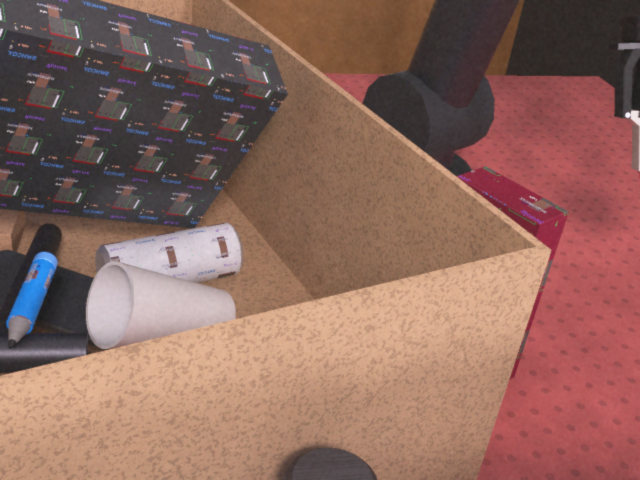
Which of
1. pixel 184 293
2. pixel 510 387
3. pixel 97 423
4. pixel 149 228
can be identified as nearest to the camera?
pixel 97 423

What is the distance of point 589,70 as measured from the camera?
5.288 feet

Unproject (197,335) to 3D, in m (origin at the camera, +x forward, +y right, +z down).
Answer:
(0.403, -0.061, 0.048)

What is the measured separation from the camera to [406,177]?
24.64 inches

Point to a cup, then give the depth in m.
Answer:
[150, 306], 0.635 m

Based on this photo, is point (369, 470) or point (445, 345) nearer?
point (369, 470)

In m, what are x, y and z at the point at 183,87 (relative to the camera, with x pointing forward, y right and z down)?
(0.640, -0.108, -0.121)

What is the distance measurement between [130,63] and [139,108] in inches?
1.92

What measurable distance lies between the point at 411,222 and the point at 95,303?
27.0 cm

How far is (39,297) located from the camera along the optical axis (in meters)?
0.555

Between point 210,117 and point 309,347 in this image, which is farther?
point 210,117

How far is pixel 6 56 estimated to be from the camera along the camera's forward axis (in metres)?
0.565

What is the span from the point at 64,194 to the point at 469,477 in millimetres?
411

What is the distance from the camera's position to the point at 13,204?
692mm

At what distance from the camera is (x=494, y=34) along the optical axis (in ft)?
2.842

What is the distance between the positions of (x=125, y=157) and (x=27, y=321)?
0.651 ft

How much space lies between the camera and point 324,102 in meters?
0.716

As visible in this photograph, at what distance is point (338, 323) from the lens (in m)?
0.448
